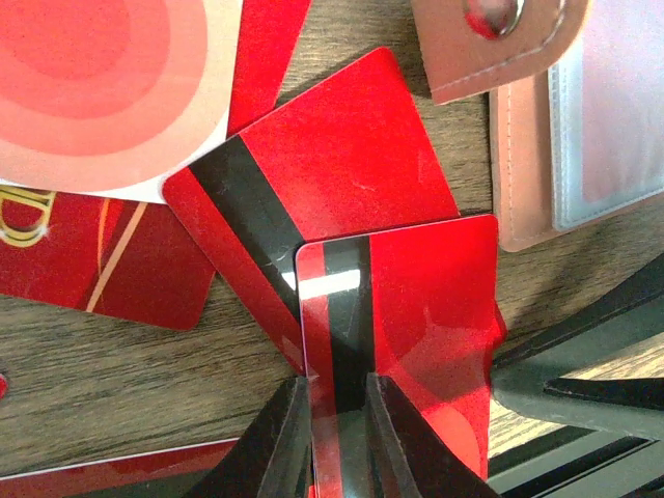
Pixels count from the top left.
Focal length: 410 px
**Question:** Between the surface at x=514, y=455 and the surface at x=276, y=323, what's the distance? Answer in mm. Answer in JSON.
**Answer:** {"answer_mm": 99}

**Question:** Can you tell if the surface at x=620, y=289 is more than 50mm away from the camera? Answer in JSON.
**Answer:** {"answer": true}

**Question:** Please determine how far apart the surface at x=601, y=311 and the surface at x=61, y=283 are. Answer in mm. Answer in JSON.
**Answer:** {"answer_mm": 123}

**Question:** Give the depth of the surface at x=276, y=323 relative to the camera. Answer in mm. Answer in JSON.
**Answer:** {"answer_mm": 88}

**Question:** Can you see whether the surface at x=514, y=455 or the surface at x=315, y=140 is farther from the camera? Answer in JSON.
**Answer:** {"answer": "surface at x=514, y=455"}

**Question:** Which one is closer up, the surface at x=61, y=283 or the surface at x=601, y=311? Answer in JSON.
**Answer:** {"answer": "surface at x=61, y=283"}

